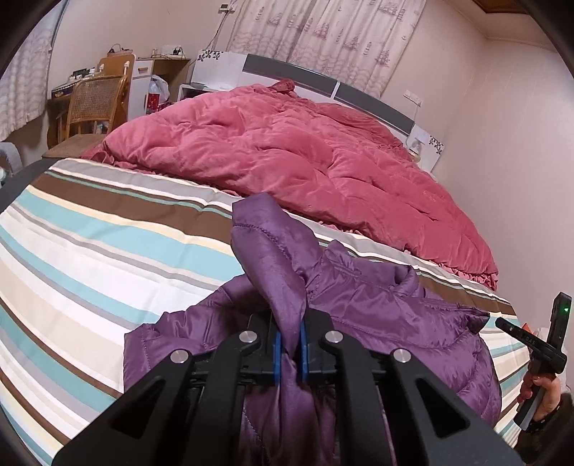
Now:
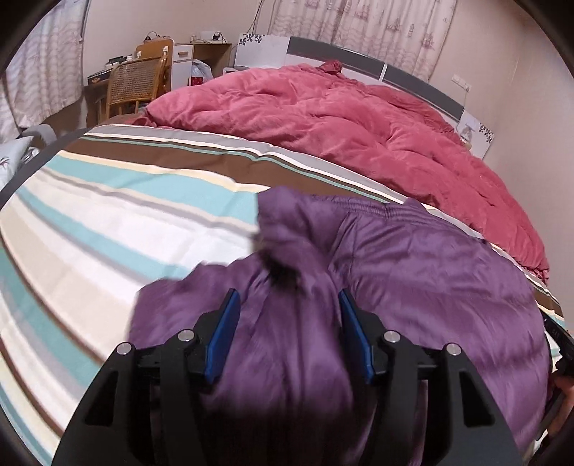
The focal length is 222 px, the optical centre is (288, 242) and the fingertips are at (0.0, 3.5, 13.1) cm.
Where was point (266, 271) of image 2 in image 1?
[216, 315]
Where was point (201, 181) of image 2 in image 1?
[157, 234]
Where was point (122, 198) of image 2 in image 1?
[94, 249]
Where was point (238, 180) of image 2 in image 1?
[187, 232]
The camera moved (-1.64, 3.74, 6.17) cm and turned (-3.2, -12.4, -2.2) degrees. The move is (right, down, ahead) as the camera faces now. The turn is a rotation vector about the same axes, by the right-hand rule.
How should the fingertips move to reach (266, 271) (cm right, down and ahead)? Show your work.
In image 1: (216, 315)
Lens distortion: too large to triangulate
Depth ≈ 14.2 cm
Right of the camera = (x - centre x) · depth / focal length = (266 - 288) · 14.2 / 222 = -1.4 cm
Down from the camera = (y - centre y) · depth / focal length = (271 - 242) · 14.2 / 222 = 1.9 cm
Offset = (right, down, depth) - fingertips = (-1.4, 1.9, 14.2) - (0.0, 3.5, 13.1) = (-1.4, -1.6, 1.1) cm
Between the fingers? no
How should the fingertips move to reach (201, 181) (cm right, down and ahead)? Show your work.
In image 1: (157, 234)
Lens distortion: too large to triangulate
Depth ≈ 23.2 cm
Right of the camera ≈ -9.8 cm
Down from the camera ≈ -7.0 cm
Offset = (right, down, depth) - fingertips = (-9.8, -7.0, 23.2) - (0.0, 3.5, 13.1) = (-9.8, -10.5, 10.1) cm
Between the fingers? no
